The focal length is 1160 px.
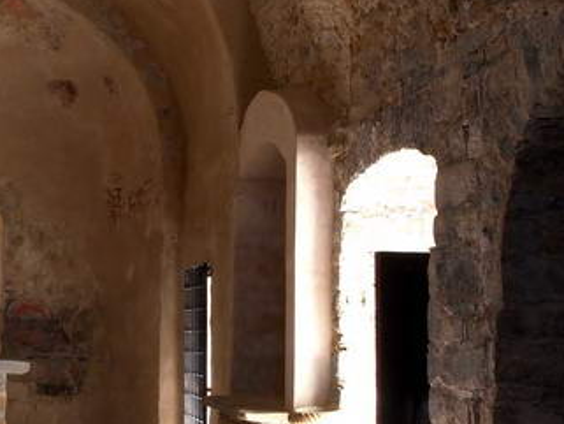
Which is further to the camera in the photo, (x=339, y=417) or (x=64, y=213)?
(x=64, y=213)

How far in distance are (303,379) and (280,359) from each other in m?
1.14

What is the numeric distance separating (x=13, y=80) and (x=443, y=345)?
7573 mm

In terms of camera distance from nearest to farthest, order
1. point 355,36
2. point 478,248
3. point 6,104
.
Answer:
point 478,248
point 355,36
point 6,104

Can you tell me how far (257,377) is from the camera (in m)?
8.61

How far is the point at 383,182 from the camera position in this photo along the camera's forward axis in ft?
23.8

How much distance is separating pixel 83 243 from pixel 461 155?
734cm

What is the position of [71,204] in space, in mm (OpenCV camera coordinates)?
(-2274, -78, 12364)

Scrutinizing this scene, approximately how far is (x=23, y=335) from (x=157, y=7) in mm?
4117

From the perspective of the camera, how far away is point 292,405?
7.47 metres

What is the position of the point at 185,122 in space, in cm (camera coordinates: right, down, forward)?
(-90, -83, 1075)

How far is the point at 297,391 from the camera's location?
7493mm

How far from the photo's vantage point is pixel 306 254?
754cm

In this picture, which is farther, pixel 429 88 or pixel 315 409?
pixel 315 409

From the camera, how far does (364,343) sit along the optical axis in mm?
7514

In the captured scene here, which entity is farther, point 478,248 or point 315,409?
point 315,409

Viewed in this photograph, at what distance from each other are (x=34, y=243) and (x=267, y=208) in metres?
4.41

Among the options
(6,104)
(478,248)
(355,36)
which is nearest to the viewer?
(478,248)

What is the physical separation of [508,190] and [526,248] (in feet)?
0.91

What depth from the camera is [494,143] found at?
5.36 meters

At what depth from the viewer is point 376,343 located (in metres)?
6.37

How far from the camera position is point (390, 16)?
6.44 meters

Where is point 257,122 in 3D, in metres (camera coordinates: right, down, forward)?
(-0.18, -0.62, 8.10)
